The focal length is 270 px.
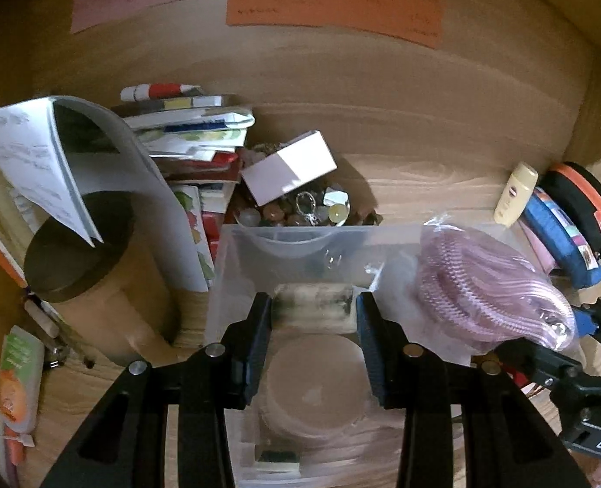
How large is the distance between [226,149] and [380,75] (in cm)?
17.6

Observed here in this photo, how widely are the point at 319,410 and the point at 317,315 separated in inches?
1.82

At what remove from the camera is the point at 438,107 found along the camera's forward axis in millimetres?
236

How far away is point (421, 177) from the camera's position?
0.300 m

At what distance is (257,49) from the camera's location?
19.0cm

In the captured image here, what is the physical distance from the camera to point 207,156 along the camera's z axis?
0.142 meters

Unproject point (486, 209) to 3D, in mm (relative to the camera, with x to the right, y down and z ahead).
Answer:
(288, -51, 338)

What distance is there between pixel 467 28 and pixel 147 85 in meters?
0.329

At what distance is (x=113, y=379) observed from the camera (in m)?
0.160

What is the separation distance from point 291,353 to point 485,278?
4.01 inches

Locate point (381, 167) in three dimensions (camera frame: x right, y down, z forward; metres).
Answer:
(0.093, -0.088, 0.288)

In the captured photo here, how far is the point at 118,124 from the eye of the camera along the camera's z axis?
8.9 centimetres

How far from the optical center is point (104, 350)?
14.2cm

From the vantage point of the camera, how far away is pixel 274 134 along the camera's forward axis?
0.825 ft

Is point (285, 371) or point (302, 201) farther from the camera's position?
point (302, 201)

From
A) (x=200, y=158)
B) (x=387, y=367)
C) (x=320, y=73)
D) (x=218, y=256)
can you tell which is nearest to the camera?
(x=387, y=367)

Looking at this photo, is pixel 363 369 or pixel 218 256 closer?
pixel 363 369

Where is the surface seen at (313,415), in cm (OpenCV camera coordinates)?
(0.5, 7.8, 10.3)

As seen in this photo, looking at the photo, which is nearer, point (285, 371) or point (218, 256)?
point (285, 371)

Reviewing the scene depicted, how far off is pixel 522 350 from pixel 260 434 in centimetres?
16.9

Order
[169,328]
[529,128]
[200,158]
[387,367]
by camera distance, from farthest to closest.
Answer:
[529,128] > [169,328] > [200,158] > [387,367]

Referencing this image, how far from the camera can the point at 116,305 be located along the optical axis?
117 mm

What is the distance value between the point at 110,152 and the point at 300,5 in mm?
194
